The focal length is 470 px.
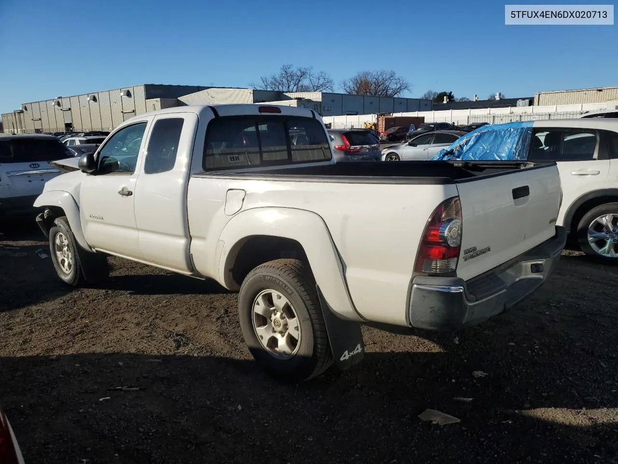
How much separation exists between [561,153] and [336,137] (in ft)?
32.2

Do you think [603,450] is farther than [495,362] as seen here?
No

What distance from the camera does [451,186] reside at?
254cm

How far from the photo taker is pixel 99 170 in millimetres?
4766

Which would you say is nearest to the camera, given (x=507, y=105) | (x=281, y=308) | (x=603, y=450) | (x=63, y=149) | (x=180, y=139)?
(x=603, y=450)

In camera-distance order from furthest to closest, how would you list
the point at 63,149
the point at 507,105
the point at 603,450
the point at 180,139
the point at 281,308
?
1. the point at 507,105
2. the point at 63,149
3. the point at 180,139
4. the point at 281,308
5. the point at 603,450

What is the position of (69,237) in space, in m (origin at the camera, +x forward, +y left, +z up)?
(5.33, 2.69, -0.06)

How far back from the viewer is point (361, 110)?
230 ft

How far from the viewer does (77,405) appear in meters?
3.17

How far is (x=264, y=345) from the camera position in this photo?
11.5ft

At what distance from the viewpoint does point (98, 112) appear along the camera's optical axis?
65.1 meters

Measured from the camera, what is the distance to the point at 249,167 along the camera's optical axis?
14.2ft

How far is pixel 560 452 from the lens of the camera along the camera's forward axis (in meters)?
2.64

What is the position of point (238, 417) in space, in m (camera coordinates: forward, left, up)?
(3.04, 0.45, -1.19)

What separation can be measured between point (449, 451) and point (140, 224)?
3.11 m

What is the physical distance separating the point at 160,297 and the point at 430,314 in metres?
3.56

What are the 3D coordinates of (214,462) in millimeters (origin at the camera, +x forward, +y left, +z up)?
(2643, 529, -1283)

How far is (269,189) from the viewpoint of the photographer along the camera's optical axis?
323 cm

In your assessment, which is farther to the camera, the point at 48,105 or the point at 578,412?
the point at 48,105

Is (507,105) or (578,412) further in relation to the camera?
(507,105)

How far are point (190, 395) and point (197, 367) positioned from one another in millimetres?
387

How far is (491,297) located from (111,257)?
581cm

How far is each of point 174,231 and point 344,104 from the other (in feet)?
214
